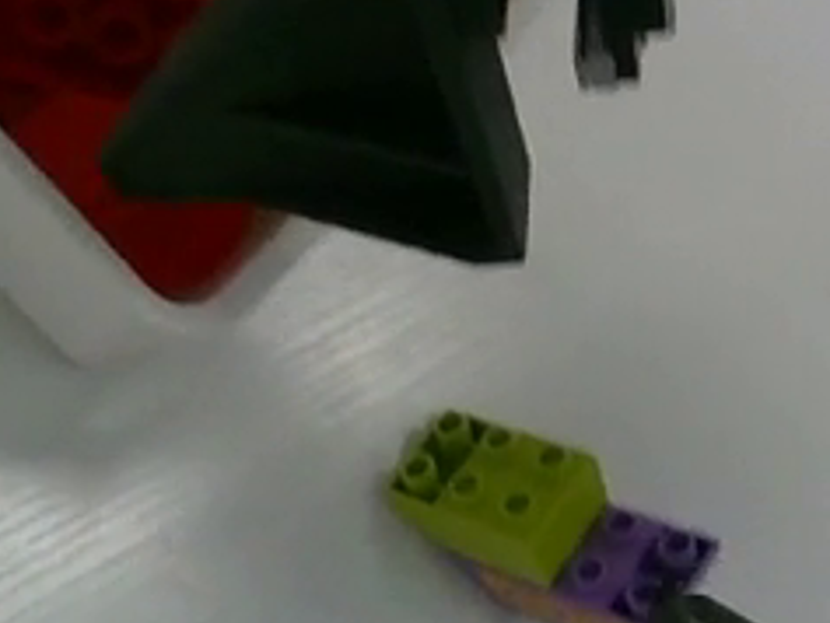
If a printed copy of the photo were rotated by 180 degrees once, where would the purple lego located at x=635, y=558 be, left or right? left
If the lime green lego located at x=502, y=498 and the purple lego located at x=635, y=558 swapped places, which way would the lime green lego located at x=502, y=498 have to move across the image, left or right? right
